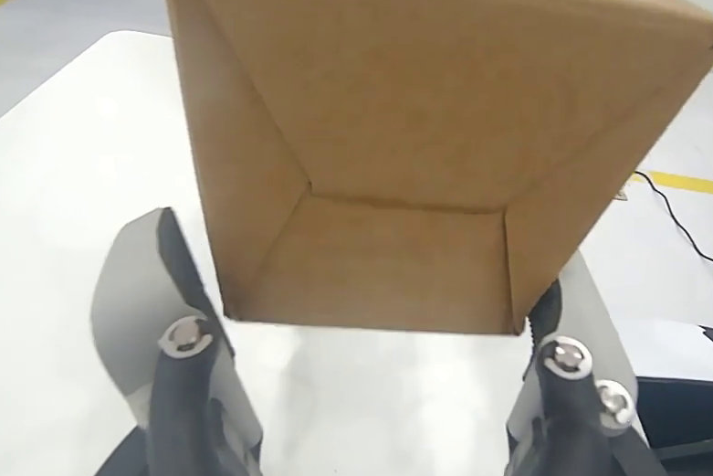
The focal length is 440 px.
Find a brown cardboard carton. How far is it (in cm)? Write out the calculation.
Position in the image: (424, 90)
Endpoints: (183, 93), (671, 118)
Size in the image = √((671 − 183)² + (118 − 93)²) = 489 px
Physical size ≈ 7.6 cm
Depth = focal length × physical size / size in the image = 440 × 7.6 / 489 = 6.8 cm
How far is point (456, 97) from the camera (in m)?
0.066
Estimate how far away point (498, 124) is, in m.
0.070
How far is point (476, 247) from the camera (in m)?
0.092
